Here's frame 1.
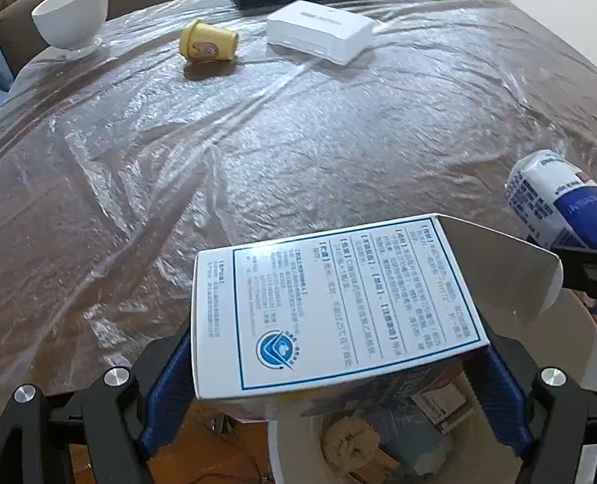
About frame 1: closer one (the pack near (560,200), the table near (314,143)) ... The pack.
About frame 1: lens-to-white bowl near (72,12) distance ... 8.1 in.
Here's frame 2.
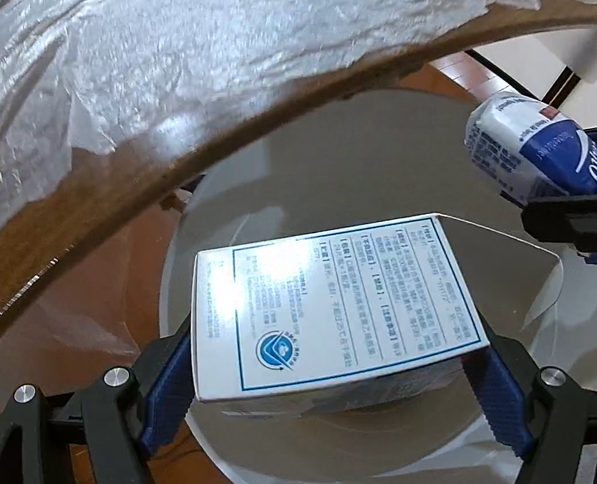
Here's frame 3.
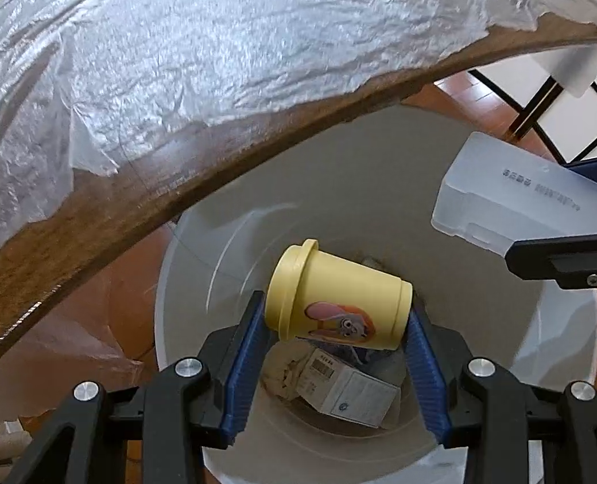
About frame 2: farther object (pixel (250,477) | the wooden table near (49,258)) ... Pixel (250,477).
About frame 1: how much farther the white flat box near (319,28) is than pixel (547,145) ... 1.1 in.
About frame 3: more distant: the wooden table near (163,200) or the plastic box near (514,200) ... The plastic box.
